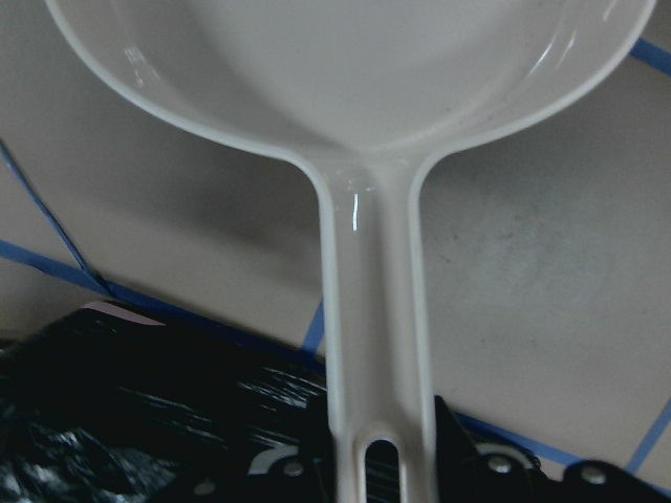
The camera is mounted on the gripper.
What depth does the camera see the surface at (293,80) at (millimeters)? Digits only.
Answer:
192
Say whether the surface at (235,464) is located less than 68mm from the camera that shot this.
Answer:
no
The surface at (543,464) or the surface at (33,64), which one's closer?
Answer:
surface at (33,64)
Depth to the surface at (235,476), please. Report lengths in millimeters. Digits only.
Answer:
105
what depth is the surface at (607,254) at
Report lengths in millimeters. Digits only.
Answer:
274
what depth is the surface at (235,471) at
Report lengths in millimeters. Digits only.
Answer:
107
